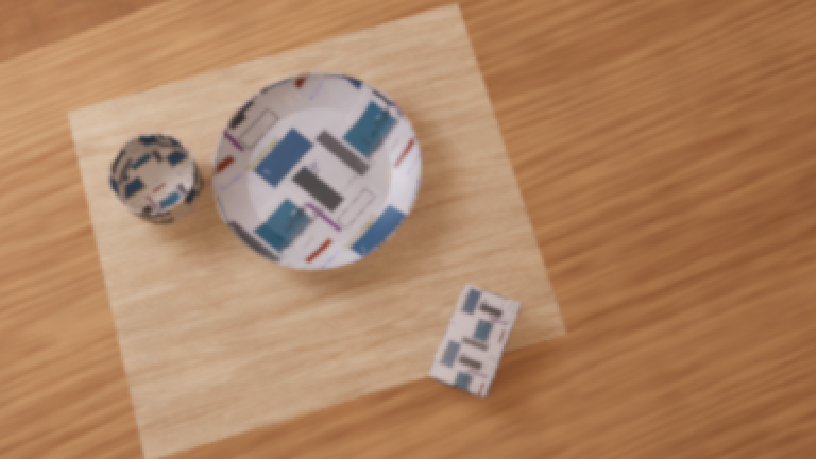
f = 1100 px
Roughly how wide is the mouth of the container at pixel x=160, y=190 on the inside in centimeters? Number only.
8.1
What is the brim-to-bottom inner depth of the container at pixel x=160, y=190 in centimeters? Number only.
3.7
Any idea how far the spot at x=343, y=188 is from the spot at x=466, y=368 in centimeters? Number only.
22.3
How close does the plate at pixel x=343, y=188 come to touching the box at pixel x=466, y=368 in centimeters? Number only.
8.4
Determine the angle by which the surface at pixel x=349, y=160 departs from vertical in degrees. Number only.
90
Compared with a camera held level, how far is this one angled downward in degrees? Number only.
73
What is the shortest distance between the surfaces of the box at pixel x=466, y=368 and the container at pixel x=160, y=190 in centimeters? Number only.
27.9
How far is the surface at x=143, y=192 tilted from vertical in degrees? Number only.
90
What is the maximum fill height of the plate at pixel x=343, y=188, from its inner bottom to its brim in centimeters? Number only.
2.0
